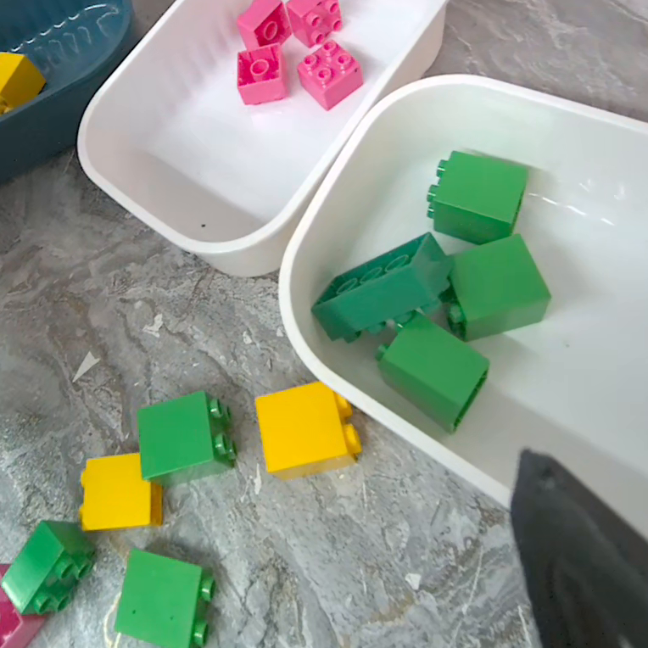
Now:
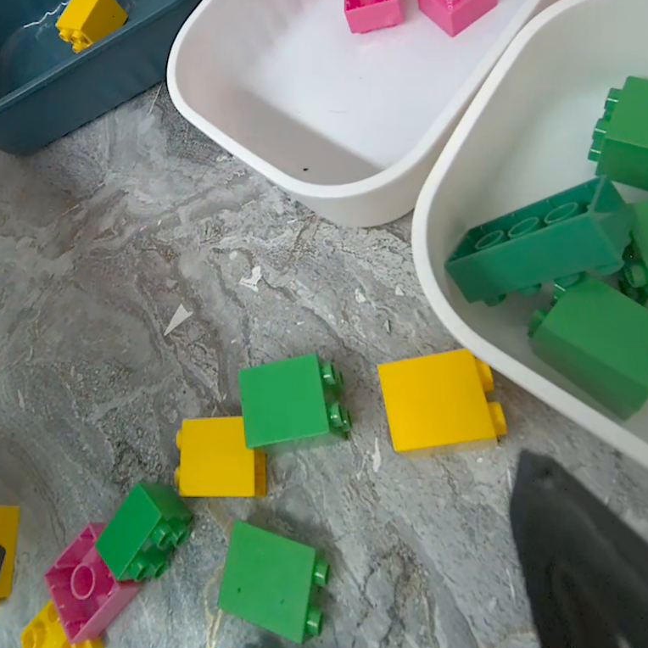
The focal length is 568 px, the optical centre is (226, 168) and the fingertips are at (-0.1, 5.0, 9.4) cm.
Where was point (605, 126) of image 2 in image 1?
[435, 191]
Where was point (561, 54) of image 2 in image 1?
[404, 131]
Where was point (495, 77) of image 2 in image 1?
[348, 150]
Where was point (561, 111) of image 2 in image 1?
[408, 175]
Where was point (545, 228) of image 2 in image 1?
[384, 276]
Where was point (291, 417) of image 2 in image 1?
[180, 449]
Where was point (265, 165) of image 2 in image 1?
[160, 223]
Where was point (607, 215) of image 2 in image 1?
[435, 263]
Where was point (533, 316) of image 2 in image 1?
[378, 350]
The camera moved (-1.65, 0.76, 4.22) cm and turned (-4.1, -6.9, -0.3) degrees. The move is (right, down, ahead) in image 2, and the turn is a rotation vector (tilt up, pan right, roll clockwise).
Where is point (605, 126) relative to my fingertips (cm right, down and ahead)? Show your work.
In image 1: (435, 191)
Lens distortion: small
Corrected for the turn = (435, 191) rotated by (4.1, 6.9, 0.3) degrees = (517, 152)
Parallax in x = 517 - 605 = -88 px
Pixels from centre = 517 - 226 = 291 px
Depth = (focal length * move right - pixels from centre * move ahead) / parallax = (568 * (-1.65) - 291 * 4.22) / (-88) = (-937.2 - 1228.02) / (-88) = -2165.22 / (-88) = 24.6 cm
Right of the camera ~ 16.5 cm
Down from the camera ~ -1.7 cm
Offset = (right, down, depth) - fingertips = (16.5, -1.7, 24.6) - (-0.1, 5.0, 9.4) = (16.6, -6.7, 15.2) cm
Between the fingers? no
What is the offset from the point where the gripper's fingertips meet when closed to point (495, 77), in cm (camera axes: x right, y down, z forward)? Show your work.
In image 1: (348, 150)
Lens distortion: small
Corrected for the turn = (348, 150) rotated by (4.1, 6.9, 0.3) degrees = (423, 109)
Parallax in x = 423 - 495 = -72 px
Pixels from centre = 423 - 226 = 197 px
Depth = (focal length * move right - pixels from centre * move ahead) / parallax = (568 * (-1.65) - 197 * 4.22) / (-72) = (-937.2 - 831.34) / (-72) = -1768.54 / (-72) = 24.6 cm
Right of the camera ~ 11.7 cm
Down from the camera ~ -3.7 cm
Offset = (right, down, depth) - fingertips = (11.7, -3.7, 24.6) - (-0.1, 5.0, 9.4) = (11.8, -8.7, 15.2) cm
Between the fingers? no
